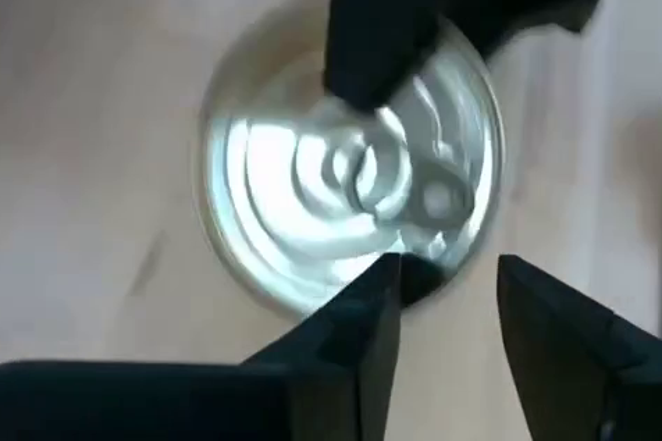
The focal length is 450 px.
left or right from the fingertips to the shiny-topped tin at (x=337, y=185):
Left
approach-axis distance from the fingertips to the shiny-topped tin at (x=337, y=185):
0.9 cm
